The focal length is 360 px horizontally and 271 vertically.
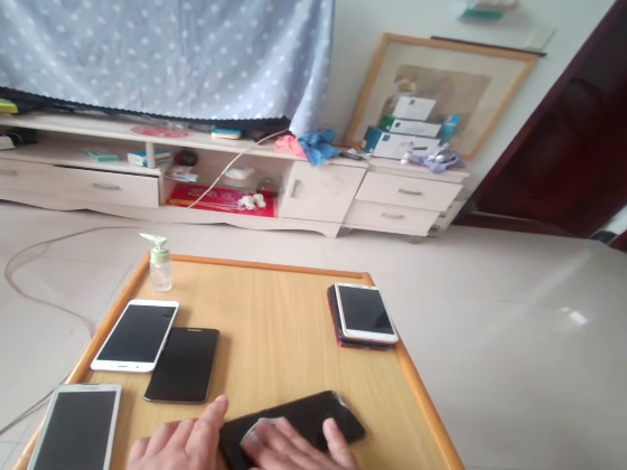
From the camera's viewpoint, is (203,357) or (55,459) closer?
(55,459)

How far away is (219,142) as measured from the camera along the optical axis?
1.596 meters

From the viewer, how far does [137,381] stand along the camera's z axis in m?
0.364

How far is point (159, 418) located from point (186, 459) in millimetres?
107

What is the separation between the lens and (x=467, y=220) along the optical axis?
7.778 ft

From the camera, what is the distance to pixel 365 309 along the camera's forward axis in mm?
555

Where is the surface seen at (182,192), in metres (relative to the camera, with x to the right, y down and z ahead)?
(-0.727, -0.308, 1.924)

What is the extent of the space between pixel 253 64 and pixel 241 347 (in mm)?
1542

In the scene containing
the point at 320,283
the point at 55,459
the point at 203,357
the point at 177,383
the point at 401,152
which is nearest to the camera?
the point at 55,459

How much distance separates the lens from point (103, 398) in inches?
12.86

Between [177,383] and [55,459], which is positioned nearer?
[55,459]

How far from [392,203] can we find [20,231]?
74.39 inches

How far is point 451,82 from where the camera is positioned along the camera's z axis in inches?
73.15

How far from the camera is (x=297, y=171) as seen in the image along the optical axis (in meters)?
1.670

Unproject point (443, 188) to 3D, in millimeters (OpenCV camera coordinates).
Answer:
(586, -276, 1860)

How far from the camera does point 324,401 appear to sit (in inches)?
15.38

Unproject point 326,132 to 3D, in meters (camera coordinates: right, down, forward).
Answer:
(0.041, -0.601, 1.739)

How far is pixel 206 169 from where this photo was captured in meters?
1.947

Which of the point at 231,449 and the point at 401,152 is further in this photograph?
the point at 401,152

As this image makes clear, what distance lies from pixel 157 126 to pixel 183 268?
54.11 inches

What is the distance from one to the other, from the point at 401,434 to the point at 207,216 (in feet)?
5.113

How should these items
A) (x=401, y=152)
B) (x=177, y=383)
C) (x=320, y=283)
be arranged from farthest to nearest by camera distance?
(x=401, y=152), (x=320, y=283), (x=177, y=383)

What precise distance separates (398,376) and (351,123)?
1.749m
